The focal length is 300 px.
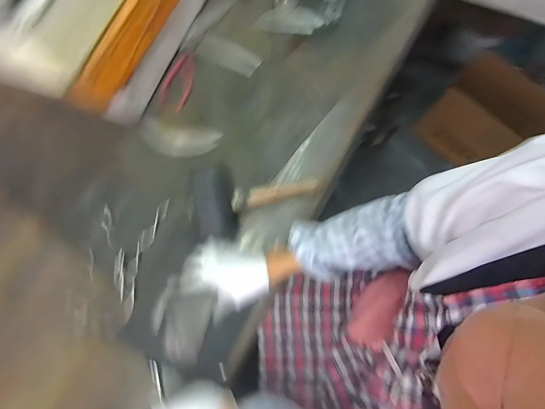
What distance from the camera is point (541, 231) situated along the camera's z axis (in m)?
0.225

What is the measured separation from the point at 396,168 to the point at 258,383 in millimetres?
1054

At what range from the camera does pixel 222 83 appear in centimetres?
60.4

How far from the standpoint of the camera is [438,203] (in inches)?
13.54

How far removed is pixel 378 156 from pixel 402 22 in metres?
0.565

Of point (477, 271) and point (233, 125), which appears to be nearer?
point (477, 271)

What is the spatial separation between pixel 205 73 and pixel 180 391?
566mm

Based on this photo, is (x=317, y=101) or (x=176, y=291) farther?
(x=317, y=101)

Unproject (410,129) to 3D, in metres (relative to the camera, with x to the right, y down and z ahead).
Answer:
(0.596, -0.326, 1.304)

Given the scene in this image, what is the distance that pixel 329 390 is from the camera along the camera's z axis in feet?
1.637

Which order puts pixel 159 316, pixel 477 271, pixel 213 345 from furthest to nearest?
1. pixel 213 345
2. pixel 159 316
3. pixel 477 271

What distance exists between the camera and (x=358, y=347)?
480 millimetres

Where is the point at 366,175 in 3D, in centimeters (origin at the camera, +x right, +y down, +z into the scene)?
(42.7, -13.3, 136.8)

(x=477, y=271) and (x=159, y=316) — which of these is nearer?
(x=477, y=271)

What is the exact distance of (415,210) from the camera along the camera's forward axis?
1.231ft

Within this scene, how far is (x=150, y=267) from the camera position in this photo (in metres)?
0.569

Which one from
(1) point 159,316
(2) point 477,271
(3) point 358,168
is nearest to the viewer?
(2) point 477,271

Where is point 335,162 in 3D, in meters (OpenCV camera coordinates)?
(0.120, -0.079, 0.574)

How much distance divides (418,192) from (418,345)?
0.572ft

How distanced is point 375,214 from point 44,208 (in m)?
0.568

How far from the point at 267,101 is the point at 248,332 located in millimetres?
452

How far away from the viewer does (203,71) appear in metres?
0.600

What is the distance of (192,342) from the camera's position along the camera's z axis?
0.464 metres
